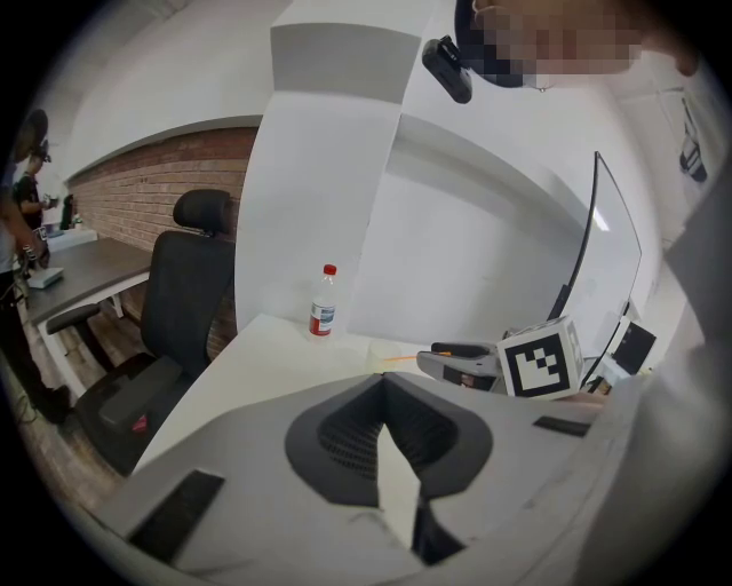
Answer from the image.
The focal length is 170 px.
camera depth of the spot at pixel (x=365, y=385): 9.1cm.
the spot at pixel (x=325, y=275) camera distance: 40.4cm.
est. distance the spot at pixel (x=288, y=175) to the spot at pixel (x=222, y=323): 79.0cm.
which farther the spot at pixel (x=288, y=175) vs the spot at pixel (x=222, y=323): The spot at pixel (x=222, y=323).
the spot at pixel (x=390, y=141)/the spot at pixel (x=421, y=228) farther from lens: The spot at pixel (x=421, y=228).
estimated depth of the spot at pixel (x=472, y=326): 75.2cm.
3D distance between the spot at pixel (x=390, y=141) and the spot at pixel (x=472, y=326): 81.2cm.
